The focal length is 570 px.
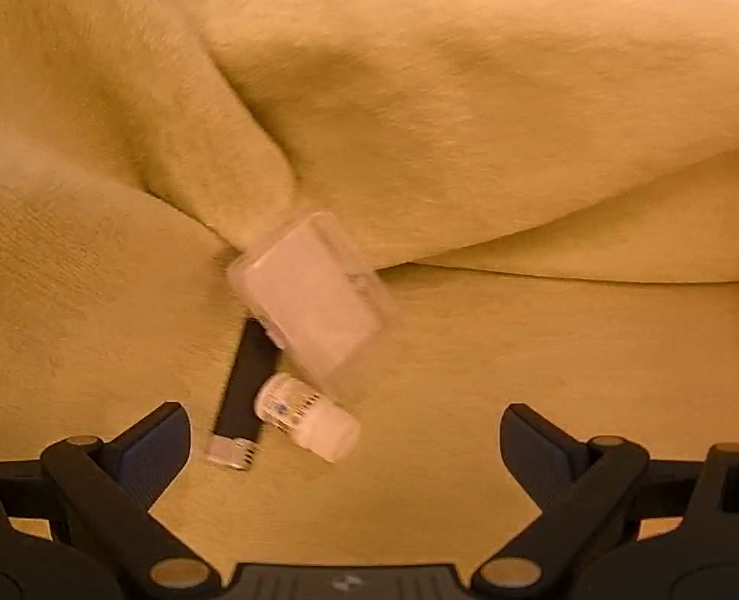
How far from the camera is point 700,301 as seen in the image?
0.979 ft

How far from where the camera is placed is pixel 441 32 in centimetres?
20.1

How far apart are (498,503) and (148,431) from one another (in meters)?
0.189

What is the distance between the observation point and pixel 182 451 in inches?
5.06

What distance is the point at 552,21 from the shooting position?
19.1 centimetres

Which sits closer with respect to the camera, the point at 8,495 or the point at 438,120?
the point at 8,495

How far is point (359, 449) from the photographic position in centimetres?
26.7

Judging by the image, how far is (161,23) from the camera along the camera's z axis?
0.596ft

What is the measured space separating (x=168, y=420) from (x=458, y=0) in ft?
0.584

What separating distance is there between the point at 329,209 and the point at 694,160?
0.177 metres

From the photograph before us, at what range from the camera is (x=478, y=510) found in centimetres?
25.2

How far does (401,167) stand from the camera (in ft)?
0.823

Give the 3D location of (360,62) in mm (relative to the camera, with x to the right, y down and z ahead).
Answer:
(-3, -95, 213)

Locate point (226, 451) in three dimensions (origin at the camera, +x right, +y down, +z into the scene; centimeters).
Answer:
(-6.9, 7.3, 26.3)

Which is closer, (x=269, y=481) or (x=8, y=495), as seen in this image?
(x=8, y=495)

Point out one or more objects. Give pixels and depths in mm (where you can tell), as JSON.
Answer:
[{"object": "clear plastic case", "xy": [311, 296]}, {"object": "small white-capped vial", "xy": [307, 417], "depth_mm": 260}, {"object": "black strip", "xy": [240, 392], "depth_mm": 275}]

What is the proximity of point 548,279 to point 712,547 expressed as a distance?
0.259m
